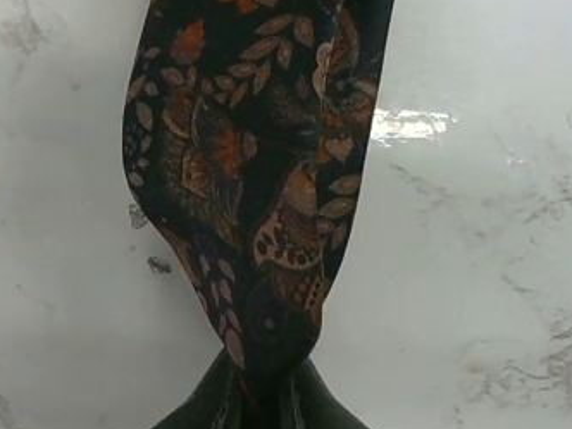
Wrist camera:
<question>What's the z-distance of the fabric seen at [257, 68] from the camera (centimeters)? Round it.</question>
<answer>About 11cm.</answer>
